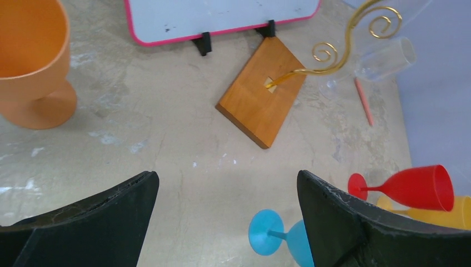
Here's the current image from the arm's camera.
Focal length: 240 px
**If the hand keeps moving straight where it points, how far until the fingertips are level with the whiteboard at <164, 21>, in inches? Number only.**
10.3

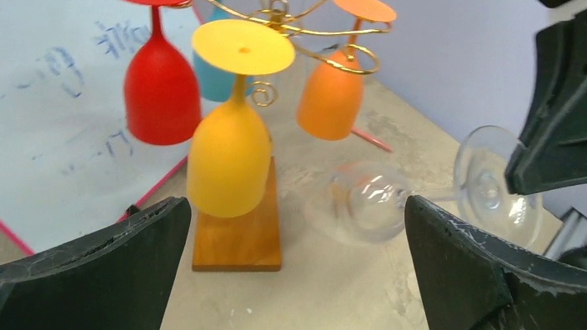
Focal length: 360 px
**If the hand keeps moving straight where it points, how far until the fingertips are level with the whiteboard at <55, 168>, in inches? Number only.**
7.2

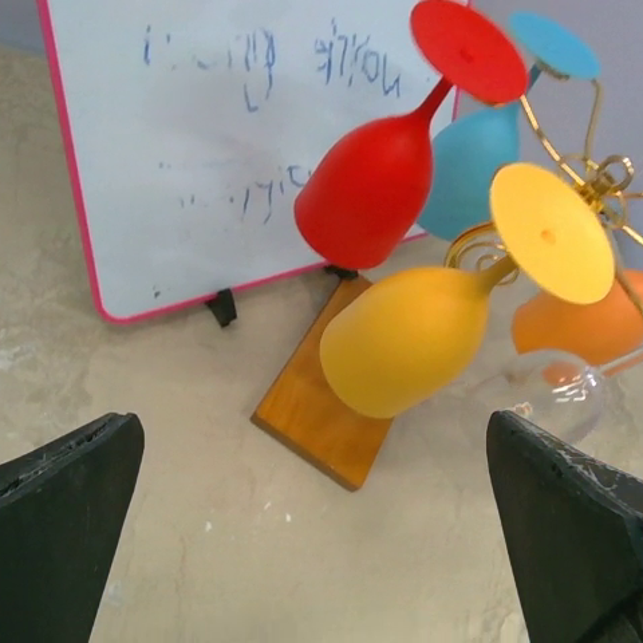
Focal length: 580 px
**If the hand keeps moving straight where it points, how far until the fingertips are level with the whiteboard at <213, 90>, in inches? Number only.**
14.3

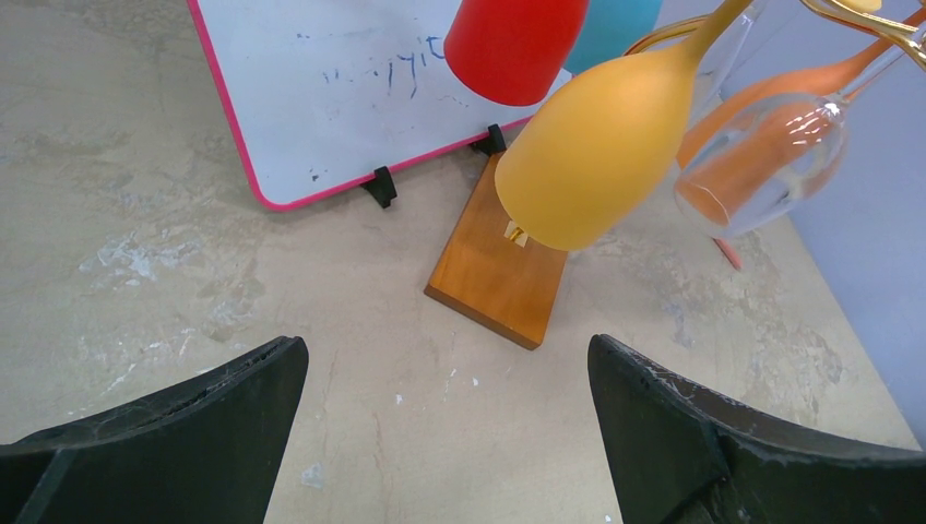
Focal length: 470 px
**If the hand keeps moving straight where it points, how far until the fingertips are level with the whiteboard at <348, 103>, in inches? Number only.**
11.5

